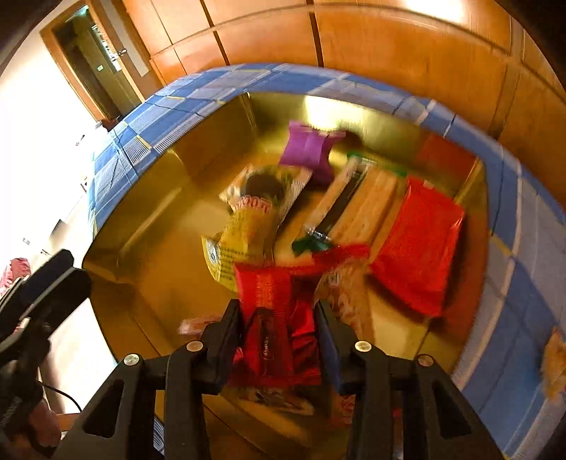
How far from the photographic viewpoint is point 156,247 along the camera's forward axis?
0.656ft

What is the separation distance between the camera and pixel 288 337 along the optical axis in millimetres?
104

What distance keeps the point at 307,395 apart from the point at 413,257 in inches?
4.46

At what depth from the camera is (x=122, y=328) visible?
0.136 m

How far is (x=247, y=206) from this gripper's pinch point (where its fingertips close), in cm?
7.0

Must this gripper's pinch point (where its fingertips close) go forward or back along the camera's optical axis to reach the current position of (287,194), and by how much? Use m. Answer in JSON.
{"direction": "forward", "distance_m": 0.030}

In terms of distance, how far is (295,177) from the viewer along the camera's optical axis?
0.538 feet

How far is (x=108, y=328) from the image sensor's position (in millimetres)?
118

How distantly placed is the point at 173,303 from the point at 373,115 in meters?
0.245

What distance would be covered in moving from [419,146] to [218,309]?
0.726 ft

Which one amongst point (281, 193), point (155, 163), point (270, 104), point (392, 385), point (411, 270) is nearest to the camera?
point (392, 385)

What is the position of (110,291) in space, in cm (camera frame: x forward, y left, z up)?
(16.9, 16.8, -4.5)

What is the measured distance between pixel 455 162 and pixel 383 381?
183mm

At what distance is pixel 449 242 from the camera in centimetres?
12.2

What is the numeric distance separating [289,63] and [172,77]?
35.23 inches

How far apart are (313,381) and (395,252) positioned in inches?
3.75

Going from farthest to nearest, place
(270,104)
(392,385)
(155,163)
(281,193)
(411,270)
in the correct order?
(270,104) > (155,163) > (281,193) > (411,270) > (392,385)

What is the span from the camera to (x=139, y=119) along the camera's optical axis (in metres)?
0.468

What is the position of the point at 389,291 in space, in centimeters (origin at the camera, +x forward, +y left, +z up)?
(13.3, -7.7, -3.1)

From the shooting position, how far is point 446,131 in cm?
19.3

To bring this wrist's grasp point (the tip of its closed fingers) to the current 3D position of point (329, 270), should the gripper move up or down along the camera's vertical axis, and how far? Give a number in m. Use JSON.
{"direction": "up", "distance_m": 0.022}

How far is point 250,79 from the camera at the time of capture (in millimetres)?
373

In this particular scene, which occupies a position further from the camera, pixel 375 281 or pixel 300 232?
pixel 300 232

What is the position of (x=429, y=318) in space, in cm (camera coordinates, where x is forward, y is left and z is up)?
(11.7, -10.5, -5.0)

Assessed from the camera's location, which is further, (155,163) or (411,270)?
(155,163)

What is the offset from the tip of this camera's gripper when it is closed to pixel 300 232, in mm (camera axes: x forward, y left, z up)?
(29, -16, 47)

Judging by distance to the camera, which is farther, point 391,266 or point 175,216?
point 175,216
